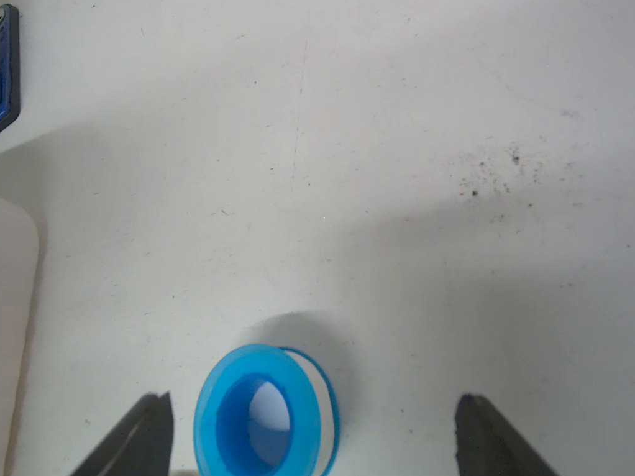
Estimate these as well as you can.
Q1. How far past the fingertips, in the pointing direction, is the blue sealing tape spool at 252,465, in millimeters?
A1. 38mm.

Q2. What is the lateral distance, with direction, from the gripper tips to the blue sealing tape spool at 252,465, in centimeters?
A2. Left 2.1cm.

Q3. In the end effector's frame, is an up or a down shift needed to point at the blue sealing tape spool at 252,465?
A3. Down.

